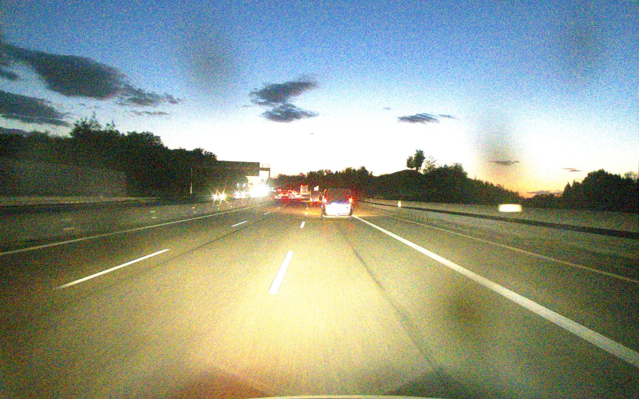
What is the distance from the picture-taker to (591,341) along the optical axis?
584 cm

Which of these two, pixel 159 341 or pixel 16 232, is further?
pixel 16 232

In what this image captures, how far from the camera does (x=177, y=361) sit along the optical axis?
16.6 ft

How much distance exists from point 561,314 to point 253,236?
47.6ft

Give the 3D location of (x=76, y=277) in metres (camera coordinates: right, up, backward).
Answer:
(-4.68, -1.46, -10.11)

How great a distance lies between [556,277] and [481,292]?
263 centimetres

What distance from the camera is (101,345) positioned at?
5532 millimetres

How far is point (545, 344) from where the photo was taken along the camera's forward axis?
5.66 m

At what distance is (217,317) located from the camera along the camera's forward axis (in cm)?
694

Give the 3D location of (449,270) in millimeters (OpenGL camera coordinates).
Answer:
(2662, -1516, -11494)

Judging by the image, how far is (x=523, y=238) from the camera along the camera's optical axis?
58.4ft

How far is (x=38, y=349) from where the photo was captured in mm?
5436

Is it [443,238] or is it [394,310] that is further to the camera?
[443,238]

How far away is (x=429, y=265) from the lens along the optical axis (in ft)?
40.6

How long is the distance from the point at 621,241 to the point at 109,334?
10552 mm

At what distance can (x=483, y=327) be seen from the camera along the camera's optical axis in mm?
6489

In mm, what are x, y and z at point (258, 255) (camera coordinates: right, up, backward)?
(-1728, -1482, -14104)

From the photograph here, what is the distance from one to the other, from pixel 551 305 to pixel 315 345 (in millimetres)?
4072

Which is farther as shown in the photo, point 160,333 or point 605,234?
point 605,234

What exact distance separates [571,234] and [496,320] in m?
8.36

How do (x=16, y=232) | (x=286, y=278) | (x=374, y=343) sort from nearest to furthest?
1. (x=374, y=343)
2. (x=286, y=278)
3. (x=16, y=232)

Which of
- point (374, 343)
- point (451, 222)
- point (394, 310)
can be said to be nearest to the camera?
point (374, 343)

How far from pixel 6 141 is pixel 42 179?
2391cm
